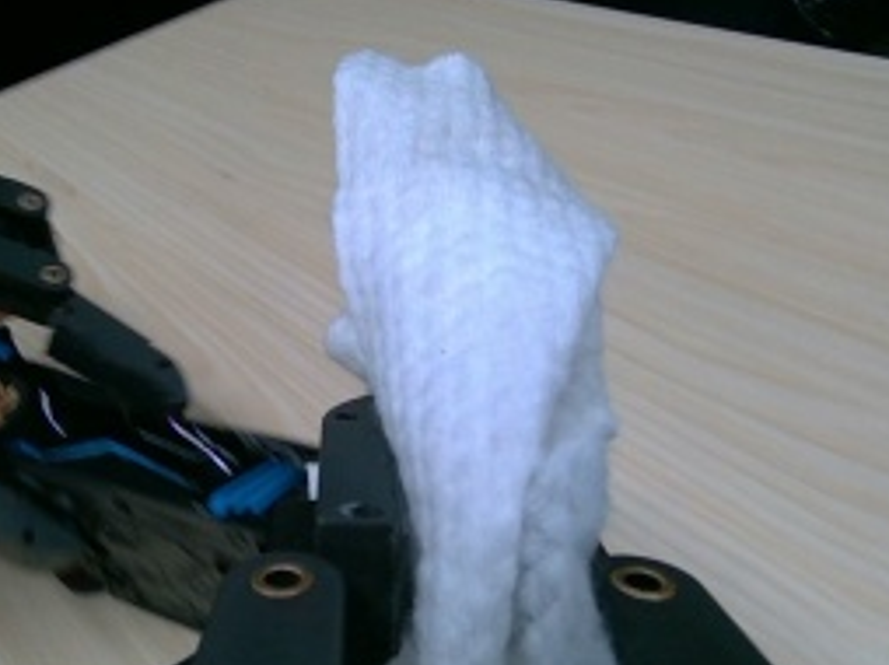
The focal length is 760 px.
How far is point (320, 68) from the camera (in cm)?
42.9
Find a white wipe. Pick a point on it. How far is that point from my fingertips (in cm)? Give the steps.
Where the fingertips would meet: at (401, 460), depth ≈ 11.2 cm
White wipe: at (477, 299), depth ≈ 8.4 cm
Ahead = object depth − fingertip depth = 8.4 − 11.2 = -2.8 cm
Right of the fingertips ≈ 0.6 cm
Down from the fingertips ≈ -2.0 cm
Straight-line distance = √(ahead² + right² + down²) = √((-2.8)² + 0.6² + (-2.0)²) = 3.5 cm
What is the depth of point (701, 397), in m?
0.216
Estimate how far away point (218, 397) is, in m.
0.249
